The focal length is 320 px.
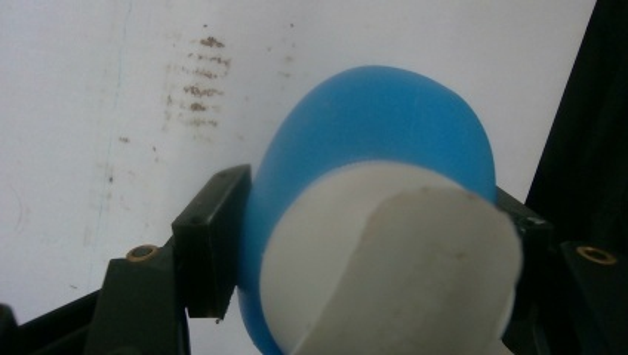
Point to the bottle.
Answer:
[371,126]

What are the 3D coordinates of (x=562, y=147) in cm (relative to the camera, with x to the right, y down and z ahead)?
(17.0, -2.1, 21.8)

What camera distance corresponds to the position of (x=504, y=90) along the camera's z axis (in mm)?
214

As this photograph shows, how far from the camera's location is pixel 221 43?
220 millimetres

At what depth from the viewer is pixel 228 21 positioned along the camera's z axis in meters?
0.22

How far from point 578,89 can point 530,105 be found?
3.2 centimetres

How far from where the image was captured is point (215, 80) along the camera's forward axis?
224 millimetres

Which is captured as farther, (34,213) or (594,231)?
(34,213)

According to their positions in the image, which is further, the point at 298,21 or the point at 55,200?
the point at 55,200

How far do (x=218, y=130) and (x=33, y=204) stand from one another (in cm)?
15.8

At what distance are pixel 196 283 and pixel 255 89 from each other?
17.3 centimetres

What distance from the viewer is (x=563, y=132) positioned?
217mm

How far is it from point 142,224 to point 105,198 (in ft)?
0.11

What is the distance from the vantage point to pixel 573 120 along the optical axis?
0.706 feet

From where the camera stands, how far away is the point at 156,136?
23.2 centimetres

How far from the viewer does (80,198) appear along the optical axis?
24.2 centimetres

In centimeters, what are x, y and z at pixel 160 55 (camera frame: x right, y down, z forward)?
(-10.7, -8.6, 22.4)
